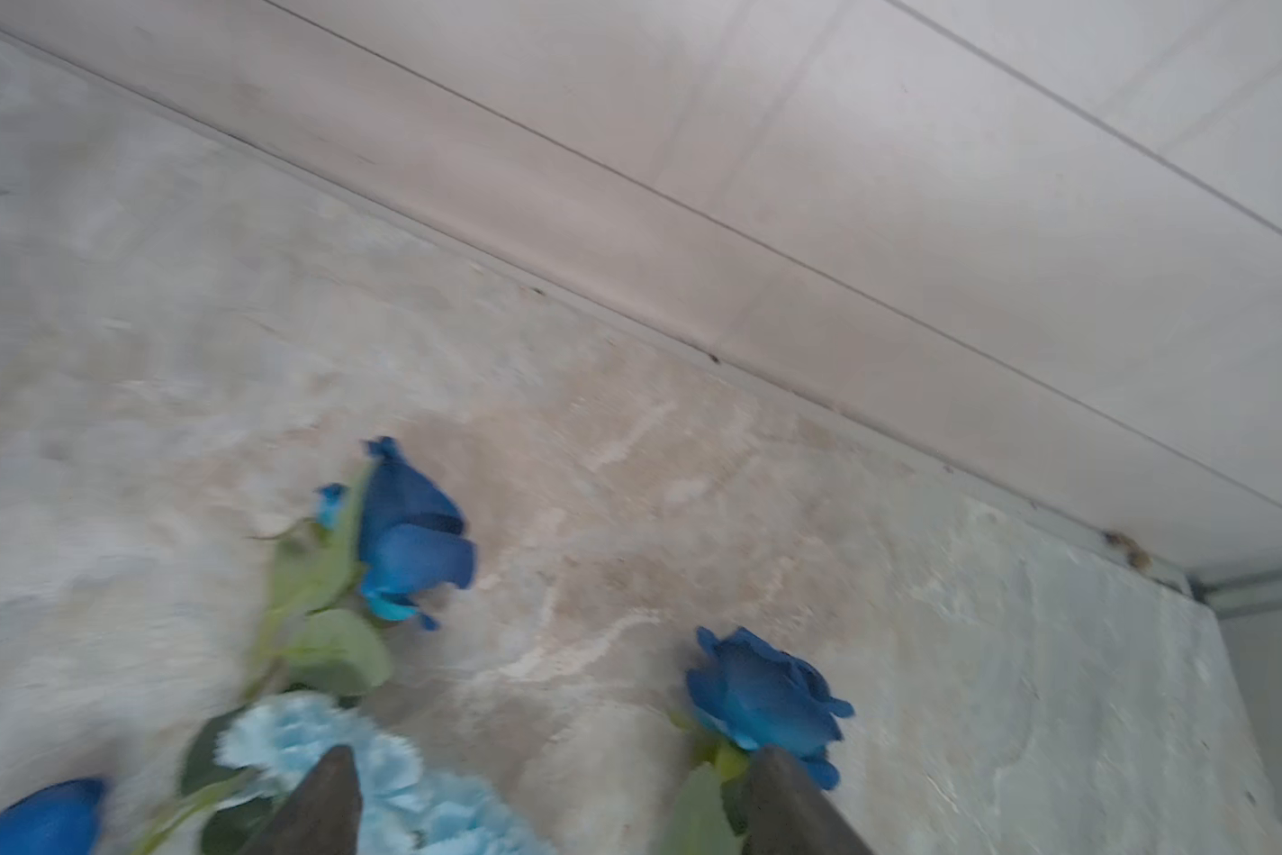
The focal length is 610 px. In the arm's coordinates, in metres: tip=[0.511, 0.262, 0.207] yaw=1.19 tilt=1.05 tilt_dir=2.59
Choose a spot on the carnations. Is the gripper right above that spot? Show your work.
Carnations: at (385, 778)
Where the gripper would land: (433, 795)
Offset right in the picture: about -0.018 m
Offset up in the picture: about 0.005 m
Picture right, in the arm's axes = (cos(yaw), sin(yaw)) = (cos(1.19), sin(1.19)) = (0.372, 0.928)
Picture up, in the arm's axes = (-sin(yaw), cos(yaw)) = (-0.928, 0.372)
Move = offset right * picture right + offset up * picture up = -0.018 * (0.372, 0.928) + 0.005 * (-0.928, 0.372) = (-0.011, -0.015) m
Goal = tip + move = (0.511, 0.262) + (-0.011, -0.015) = (0.500, 0.247) m
Distance to move = sqrt((-0.011)^2 + (-0.015)^2) = 0.019 m
Lined up (within 0.02 m)? 0.019 < 0.02, so yes
